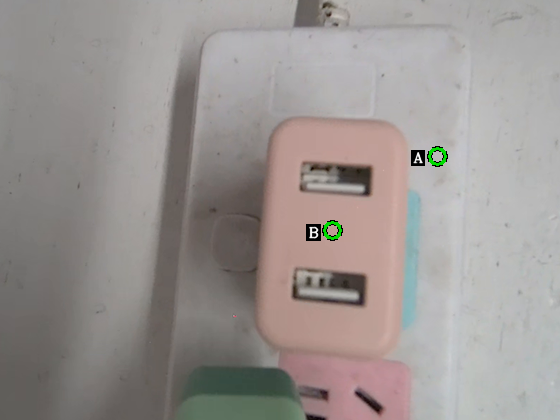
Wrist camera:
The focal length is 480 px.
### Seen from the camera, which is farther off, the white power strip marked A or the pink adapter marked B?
white power strip

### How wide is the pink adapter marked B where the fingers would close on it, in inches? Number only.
1.0

